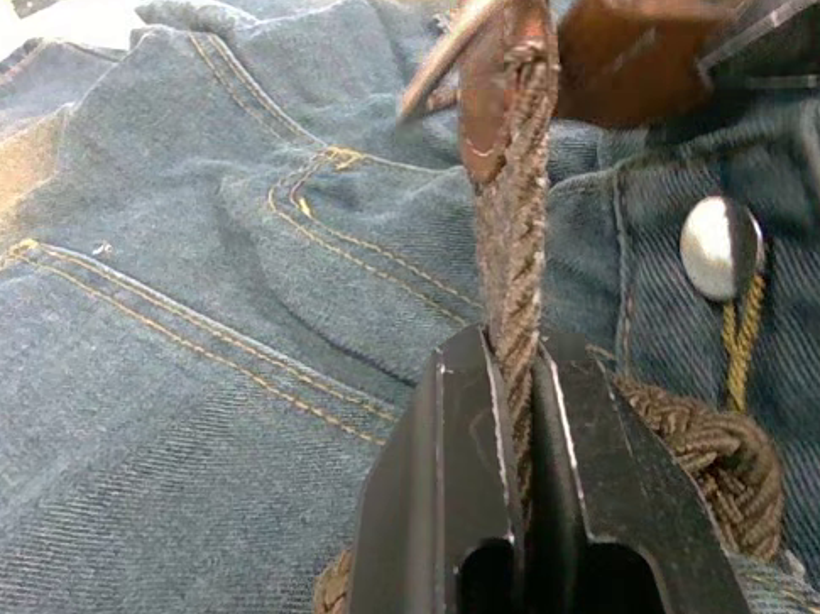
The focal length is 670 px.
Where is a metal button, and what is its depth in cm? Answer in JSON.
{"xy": [721, 247], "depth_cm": 11.4}
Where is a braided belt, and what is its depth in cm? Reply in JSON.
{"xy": [716, 452], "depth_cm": 9.8}
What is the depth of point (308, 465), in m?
0.129
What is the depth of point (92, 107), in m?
0.254
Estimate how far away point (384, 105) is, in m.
0.237
